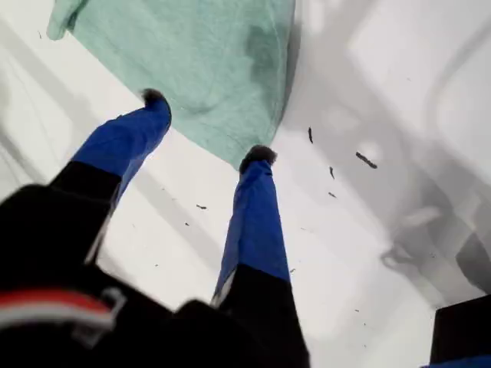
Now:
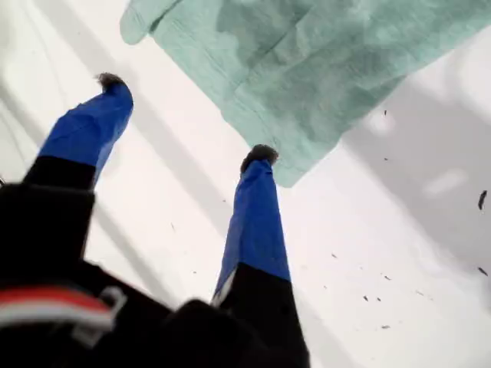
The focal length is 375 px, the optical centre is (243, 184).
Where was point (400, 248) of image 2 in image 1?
[280, 185]
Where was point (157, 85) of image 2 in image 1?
[97, 96]
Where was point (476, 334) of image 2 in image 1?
[357, 252]
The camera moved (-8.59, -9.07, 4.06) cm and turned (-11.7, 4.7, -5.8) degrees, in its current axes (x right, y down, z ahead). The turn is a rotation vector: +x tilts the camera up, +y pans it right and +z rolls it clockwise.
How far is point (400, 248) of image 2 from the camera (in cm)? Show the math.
Match in image 1: (280, 185)
Lens distortion: small
Corrected for the turn = (280, 185) rotated by (11.7, -4.7, 5.8) degrees = (253, 110)
Shift in x = 253 - 400 = -147 px
Pixels from centre = 253 - 243 = 10 px
Depth = (focal length * move right - pixels from centre * move ahead) / shift = (375 * (-8.59) - 10 * 4.06) / (-147) = (-3221.25 - 40.6) / (-147) = -3261.85 / (-147) = 22.2 cm
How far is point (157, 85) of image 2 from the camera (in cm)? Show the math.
Match in image 1: (97, 96)
Lens distortion: small
Corrected for the turn = (97, 96) rotated by (11.7, -4.7, 5.8) degrees = (62, -13)
Shift in y = -13 - 85 = -98 px
Pixels from centre = -13 - 184 = -197 px
Depth = (focal length * move down - pixels from centre * move ahead) / shift = (375 * (-9.07) - (-197) * 4.06) / (-98) = (-3401.25 - (-799.82)) / (-98) = -2601.43 / (-98) = 26.5 cm
